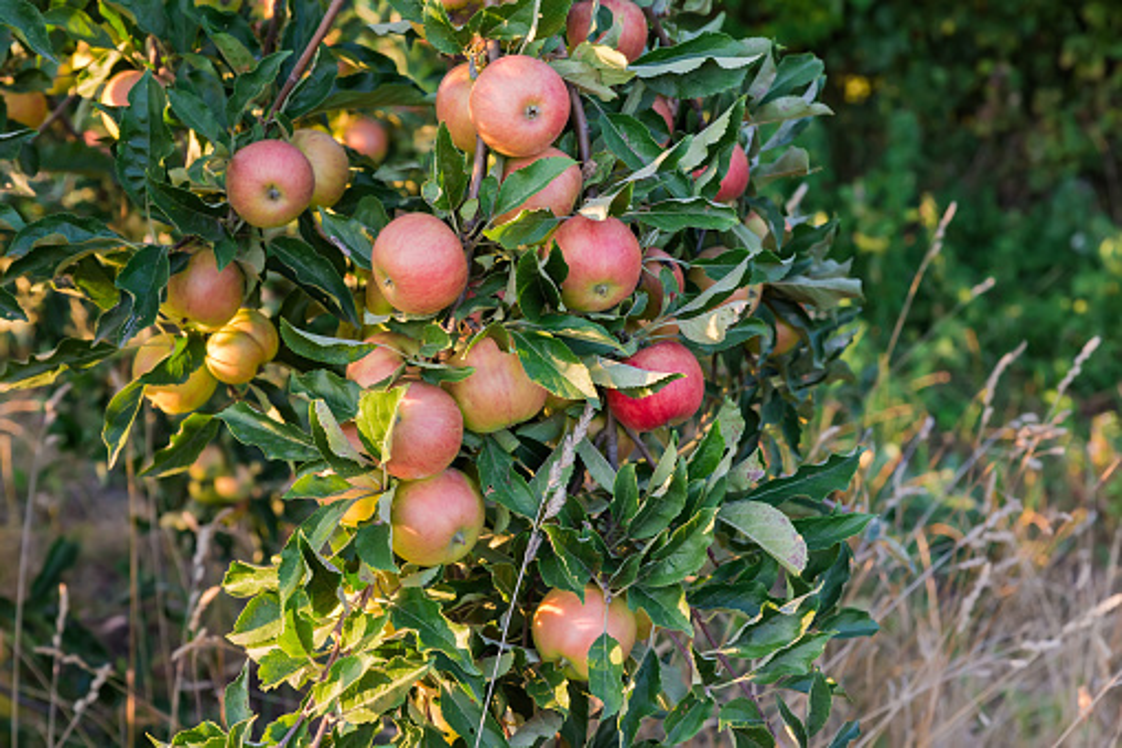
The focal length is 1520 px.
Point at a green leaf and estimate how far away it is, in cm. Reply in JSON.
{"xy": [267, 433], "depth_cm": 106.4}
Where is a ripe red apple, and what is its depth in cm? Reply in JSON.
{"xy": [580, 627], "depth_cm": 106.1}
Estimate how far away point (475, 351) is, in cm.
106.9
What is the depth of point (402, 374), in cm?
107.1
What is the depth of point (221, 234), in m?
1.166
